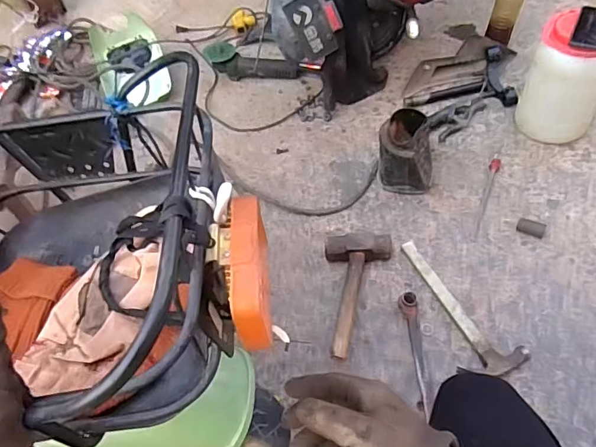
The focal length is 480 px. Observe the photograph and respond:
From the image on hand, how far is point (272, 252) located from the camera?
1.07 meters

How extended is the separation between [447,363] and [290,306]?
1.061ft

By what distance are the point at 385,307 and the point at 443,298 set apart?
0.380 feet

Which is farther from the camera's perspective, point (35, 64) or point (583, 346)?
point (35, 64)

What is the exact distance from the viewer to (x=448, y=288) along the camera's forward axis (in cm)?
97.8

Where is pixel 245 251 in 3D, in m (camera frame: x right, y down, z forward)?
(-0.036, 0.019, 0.324)

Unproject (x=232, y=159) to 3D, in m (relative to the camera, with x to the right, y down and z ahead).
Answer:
(-0.179, -0.174, 1.304)

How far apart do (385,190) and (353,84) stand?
35.8cm

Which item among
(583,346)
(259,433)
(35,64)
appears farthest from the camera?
(35,64)

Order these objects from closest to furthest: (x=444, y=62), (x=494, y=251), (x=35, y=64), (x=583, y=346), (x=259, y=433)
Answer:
(x=259, y=433) → (x=583, y=346) → (x=494, y=251) → (x=444, y=62) → (x=35, y=64)

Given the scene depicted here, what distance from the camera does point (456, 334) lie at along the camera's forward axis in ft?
2.97

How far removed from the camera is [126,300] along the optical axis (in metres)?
0.41

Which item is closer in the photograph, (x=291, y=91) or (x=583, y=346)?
(x=583, y=346)

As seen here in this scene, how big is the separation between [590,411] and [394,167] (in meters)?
0.58

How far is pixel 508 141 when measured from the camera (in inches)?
47.88

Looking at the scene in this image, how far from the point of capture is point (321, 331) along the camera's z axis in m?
0.94

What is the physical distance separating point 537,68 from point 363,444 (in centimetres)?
106.5

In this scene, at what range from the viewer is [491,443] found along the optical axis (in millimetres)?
558

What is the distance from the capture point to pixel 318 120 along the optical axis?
135.5 cm

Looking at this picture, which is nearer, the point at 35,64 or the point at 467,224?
the point at 467,224

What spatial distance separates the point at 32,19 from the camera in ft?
5.42

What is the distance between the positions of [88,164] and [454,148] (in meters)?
0.97

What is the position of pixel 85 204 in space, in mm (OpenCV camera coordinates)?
(-228, -20, 510)
